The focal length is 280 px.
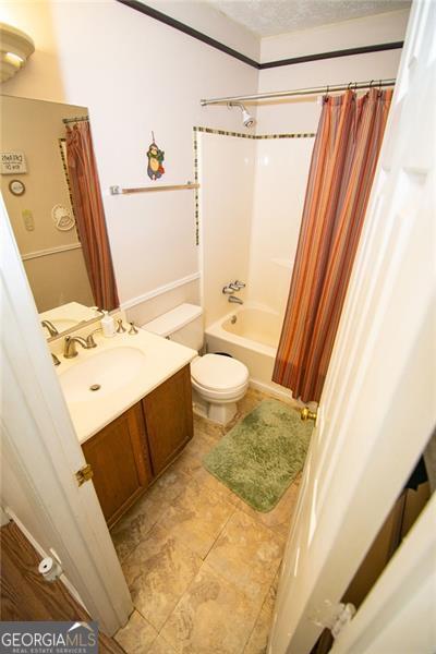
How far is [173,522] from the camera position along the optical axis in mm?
1558

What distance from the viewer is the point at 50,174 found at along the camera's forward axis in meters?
1.26

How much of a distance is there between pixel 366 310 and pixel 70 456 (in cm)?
78

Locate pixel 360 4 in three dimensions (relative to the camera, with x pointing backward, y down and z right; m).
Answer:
(-1.68, -1.91, 0.84)

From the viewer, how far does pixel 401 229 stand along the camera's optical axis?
0.37 meters

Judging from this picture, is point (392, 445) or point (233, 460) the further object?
point (233, 460)

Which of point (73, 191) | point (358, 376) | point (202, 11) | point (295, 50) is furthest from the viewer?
point (295, 50)

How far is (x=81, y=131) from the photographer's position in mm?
1315

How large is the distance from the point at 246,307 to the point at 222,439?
1.44 m

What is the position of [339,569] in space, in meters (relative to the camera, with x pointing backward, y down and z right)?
(-0.45, 0.39, 0.19)

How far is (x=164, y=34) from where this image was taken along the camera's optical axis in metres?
1.52

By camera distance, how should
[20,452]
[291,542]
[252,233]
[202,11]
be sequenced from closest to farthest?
[20,452], [291,542], [202,11], [252,233]

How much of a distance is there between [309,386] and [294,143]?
1960 millimetres

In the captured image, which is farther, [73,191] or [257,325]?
[257,325]

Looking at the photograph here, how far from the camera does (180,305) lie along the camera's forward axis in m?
2.21

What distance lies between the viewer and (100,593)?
101 cm

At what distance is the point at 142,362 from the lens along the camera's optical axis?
1.51 m

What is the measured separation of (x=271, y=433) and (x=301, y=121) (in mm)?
2415

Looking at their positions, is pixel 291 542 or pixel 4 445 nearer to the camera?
pixel 4 445

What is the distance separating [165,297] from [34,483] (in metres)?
1.49

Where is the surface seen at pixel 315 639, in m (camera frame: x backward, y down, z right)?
(-0.63, 0.69, 0.22)

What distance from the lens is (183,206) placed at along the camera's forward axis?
1.98 metres

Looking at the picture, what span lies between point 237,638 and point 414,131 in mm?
1754
